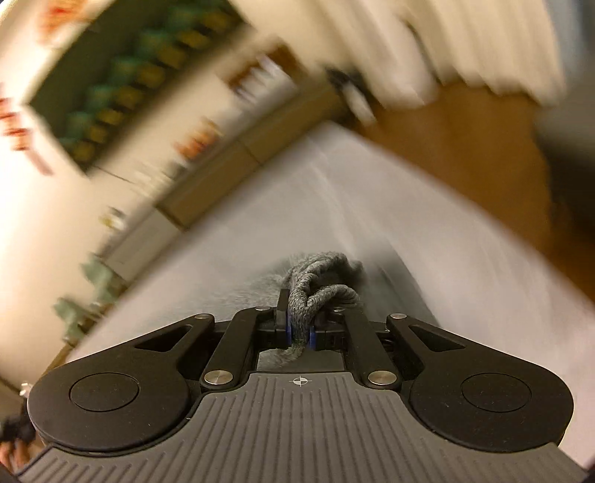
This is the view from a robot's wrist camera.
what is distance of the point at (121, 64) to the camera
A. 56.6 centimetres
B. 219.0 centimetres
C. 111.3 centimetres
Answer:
C
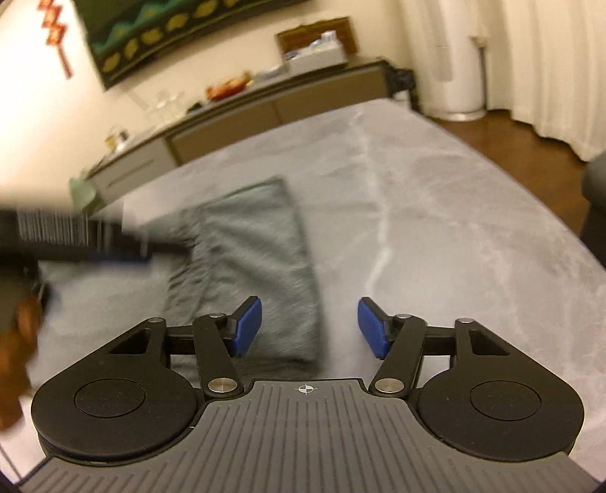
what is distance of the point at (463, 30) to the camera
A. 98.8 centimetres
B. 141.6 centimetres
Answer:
A
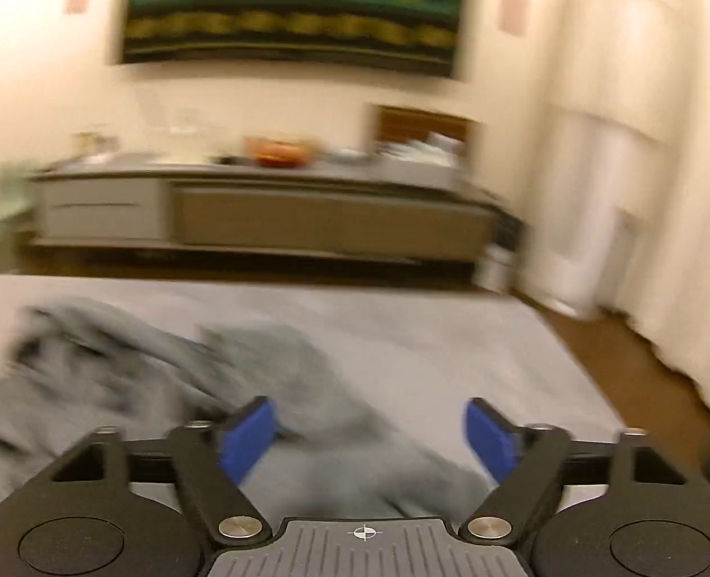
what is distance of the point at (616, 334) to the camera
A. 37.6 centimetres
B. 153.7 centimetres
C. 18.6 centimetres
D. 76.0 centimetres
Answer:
B
